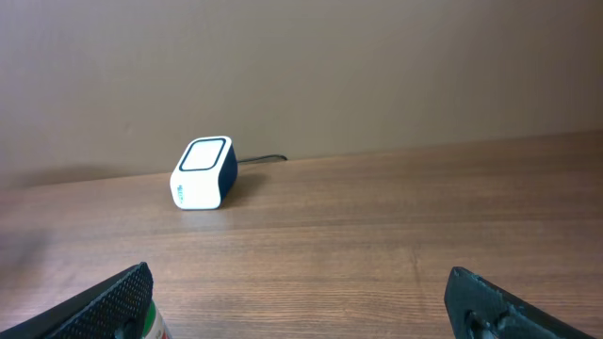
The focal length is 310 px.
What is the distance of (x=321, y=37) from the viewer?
20.88 inches

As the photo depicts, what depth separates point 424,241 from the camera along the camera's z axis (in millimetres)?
367

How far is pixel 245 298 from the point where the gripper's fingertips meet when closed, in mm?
266

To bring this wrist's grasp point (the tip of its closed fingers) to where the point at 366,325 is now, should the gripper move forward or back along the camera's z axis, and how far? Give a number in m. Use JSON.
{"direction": "forward", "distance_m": 0.186}

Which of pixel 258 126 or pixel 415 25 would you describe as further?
pixel 258 126

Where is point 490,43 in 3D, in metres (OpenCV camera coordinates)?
(0.321, -0.209, 0.506)

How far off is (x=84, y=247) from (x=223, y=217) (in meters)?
0.220

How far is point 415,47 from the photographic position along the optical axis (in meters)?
0.522

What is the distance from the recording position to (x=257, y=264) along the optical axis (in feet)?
1.240

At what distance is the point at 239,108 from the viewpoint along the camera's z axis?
610 millimetres

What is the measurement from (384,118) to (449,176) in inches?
6.46

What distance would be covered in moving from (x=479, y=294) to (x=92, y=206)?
2.258 ft

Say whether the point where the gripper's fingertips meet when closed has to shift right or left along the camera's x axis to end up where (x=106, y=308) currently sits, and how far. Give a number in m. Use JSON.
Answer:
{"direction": "left", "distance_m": 0.046}

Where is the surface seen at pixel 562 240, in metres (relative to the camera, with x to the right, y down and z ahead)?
(0.292, 0.080, 0.336)

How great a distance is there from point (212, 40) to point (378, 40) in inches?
11.62

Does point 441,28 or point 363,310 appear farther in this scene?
point 441,28

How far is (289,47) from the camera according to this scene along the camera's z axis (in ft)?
1.788

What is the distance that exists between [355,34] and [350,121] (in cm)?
15.6

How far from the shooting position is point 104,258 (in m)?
0.436

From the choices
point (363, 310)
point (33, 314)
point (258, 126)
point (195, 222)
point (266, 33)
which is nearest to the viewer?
point (363, 310)

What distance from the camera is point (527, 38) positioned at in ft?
1.630

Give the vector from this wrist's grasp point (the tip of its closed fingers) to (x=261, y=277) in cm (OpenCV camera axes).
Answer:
(-4.3, 9.3, 26.2)

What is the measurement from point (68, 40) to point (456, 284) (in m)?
0.747

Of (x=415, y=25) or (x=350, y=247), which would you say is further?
(x=415, y=25)

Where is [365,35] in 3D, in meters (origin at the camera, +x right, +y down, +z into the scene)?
(0.114, -0.228, 0.521)

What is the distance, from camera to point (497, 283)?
29.8 cm

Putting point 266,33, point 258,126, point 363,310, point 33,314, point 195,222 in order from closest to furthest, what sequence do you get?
point 363,310 → point 33,314 → point 195,222 → point 266,33 → point 258,126
